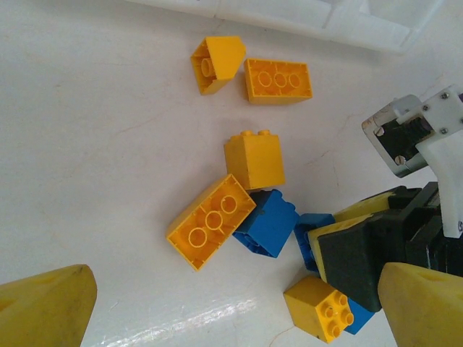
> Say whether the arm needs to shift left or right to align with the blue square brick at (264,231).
Right
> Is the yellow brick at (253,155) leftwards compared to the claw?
No
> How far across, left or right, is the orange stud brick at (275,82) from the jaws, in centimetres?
Right: 3.4 cm
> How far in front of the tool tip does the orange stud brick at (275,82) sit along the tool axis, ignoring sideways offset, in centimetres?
17.6 cm
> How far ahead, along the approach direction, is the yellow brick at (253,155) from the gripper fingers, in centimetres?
12.1 cm
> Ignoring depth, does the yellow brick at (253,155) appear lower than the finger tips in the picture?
No
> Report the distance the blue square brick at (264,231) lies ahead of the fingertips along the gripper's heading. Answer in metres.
0.095 m
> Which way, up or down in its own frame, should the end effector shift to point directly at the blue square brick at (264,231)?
Down
